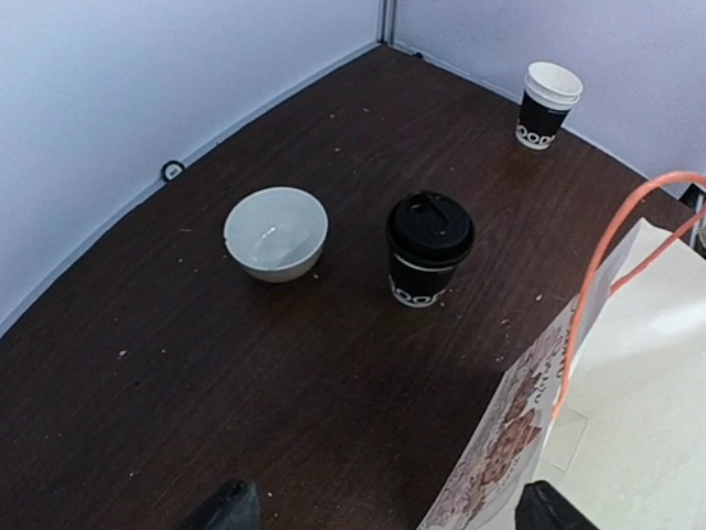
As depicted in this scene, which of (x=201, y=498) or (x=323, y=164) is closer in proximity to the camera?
(x=201, y=498)

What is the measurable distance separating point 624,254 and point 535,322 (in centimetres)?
27.2

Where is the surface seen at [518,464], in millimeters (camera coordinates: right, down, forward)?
(92, 111, 209)

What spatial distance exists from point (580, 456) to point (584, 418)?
1.78 inches

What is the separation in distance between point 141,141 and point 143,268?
193 mm

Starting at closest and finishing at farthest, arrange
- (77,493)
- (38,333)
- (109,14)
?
(77,493) < (109,14) < (38,333)

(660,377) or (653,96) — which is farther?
(653,96)

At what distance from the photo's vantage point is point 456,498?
29.4 cm

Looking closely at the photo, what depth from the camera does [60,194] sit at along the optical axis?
0.49 metres

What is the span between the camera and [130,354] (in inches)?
17.72

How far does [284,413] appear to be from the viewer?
41.8 cm

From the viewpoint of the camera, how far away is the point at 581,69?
645 millimetres

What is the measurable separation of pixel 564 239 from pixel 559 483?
32.7 cm

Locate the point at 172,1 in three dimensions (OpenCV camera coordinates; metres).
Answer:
(-0.244, -0.349, 0.468)

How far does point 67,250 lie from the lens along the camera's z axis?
1.761 feet

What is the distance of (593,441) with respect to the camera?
0.36 metres

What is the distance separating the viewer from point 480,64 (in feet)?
2.57

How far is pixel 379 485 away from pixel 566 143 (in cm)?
61.8

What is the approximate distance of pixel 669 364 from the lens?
0.27 m

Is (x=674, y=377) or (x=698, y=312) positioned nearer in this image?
(x=698, y=312)

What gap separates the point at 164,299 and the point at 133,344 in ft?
0.22

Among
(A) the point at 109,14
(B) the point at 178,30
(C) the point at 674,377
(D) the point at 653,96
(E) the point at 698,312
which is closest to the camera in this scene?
(E) the point at 698,312

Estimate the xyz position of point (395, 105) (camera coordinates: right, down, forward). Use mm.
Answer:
(69, -274, 703)
